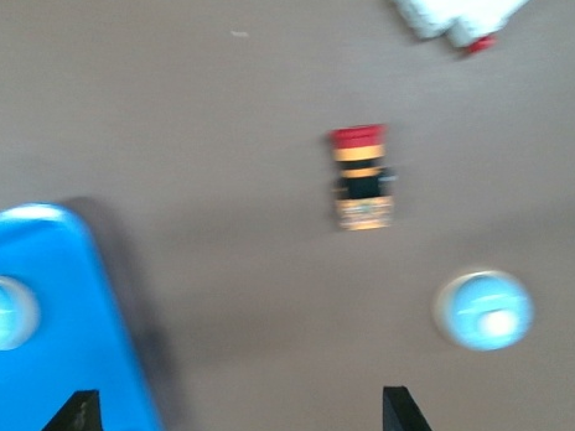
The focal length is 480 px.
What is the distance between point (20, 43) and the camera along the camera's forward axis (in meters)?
0.379

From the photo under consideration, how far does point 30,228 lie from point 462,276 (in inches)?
13.97

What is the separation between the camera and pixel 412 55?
0.371 meters

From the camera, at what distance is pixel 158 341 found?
1.342ft

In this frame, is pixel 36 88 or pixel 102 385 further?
pixel 102 385

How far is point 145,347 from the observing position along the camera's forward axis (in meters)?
0.410

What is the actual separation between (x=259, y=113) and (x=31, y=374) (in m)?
0.306

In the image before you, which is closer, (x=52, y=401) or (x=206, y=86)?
(x=206, y=86)

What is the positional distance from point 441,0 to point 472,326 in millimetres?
236

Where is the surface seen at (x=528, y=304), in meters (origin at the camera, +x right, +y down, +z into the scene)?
(0.197, 0.073, 0.395)

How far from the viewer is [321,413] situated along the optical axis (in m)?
0.413

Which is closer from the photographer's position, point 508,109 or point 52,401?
point 508,109

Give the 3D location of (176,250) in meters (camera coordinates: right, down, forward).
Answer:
(-0.093, 0.030, 0.398)

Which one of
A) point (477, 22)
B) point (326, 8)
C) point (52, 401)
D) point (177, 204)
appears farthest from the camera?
point (52, 401)

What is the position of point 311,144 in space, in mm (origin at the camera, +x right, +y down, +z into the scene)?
(19, -56, 382)

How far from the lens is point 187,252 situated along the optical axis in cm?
39.7

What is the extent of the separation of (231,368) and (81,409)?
29.0 centimetres

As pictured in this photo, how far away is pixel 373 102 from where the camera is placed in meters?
0.377

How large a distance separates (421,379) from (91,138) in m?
0.342

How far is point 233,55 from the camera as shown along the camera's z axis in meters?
0.375

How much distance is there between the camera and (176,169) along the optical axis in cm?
38.8

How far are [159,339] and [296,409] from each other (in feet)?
0.438

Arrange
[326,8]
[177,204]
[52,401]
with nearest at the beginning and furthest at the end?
[326,8] → [177,204] → [52,401]
